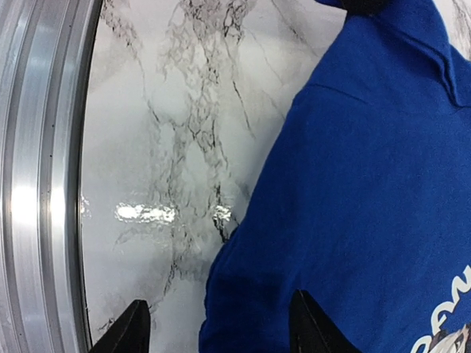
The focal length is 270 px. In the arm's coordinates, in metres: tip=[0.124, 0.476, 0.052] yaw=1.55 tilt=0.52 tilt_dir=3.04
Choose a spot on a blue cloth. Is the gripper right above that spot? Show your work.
Blue cloth: at (357, 220)
Spot straight below the gripper: (209, 287)
Offset right in the image ~ 0.079 m
Offset up in the image ~ 0.029 m
Image right, in the arm's axes = (cos(yaw), sin(yaw)) = (cos(1.55), sin(1.55)) = (0.021, 1.000)
Image up, in the arm's axes = (-sin(yaw), cos(yaw)) = (-1.000, 0.021)
Move = offset right * image right + offset up * image up = 0.079 * (0.021, 1.000) + 0.029 * (-1.000, 0.021) = (-0.027, 0.080) m
Goal = tip + move = (0.124, 0.476) + (-0.027, 0.080) = (0.097, 0.556) m
Distance to move = sqrt((-0.027)**2 + 0.080**2) = 0.084 m
Lined up (within 0.02 m)? 0.084 >= 0.02, so no
